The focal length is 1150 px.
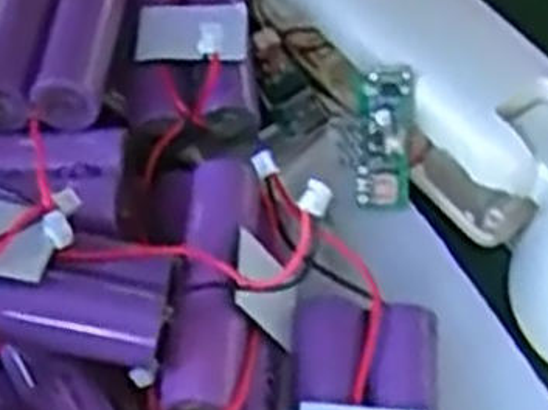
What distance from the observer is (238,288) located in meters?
0.269

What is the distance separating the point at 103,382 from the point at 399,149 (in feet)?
0.344

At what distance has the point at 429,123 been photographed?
1.032 feet

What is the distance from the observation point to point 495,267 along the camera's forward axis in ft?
1.082

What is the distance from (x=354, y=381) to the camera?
10.91 inches

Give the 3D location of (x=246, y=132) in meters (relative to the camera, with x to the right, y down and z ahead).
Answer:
(-0.008, -0.020, 0.319)

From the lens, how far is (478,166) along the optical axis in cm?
30.8

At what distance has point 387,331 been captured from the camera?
0.285 m

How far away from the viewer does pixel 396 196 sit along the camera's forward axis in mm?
318

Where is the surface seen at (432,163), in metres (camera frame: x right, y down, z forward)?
(0.044, -0.012, 0.325)

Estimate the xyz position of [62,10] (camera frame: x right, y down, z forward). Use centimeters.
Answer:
(-5.8, -5.3, 31.1)

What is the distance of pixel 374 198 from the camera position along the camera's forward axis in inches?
12.45

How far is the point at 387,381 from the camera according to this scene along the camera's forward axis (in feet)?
0.907
